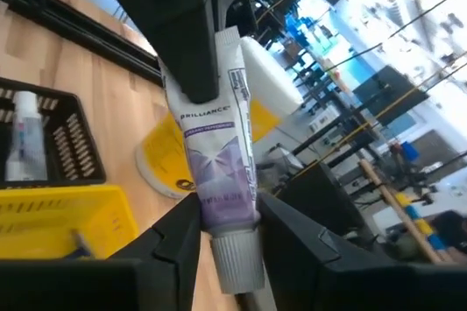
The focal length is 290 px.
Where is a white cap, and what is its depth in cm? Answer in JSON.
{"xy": [237, 246], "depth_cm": 9.0}
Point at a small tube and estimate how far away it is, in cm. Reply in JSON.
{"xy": [26, 165], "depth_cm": 25.4}
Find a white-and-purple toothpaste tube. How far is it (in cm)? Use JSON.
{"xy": [213, 122], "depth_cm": 10.2}
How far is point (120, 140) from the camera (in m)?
0.40
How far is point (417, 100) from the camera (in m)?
2.42
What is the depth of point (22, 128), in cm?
25.4
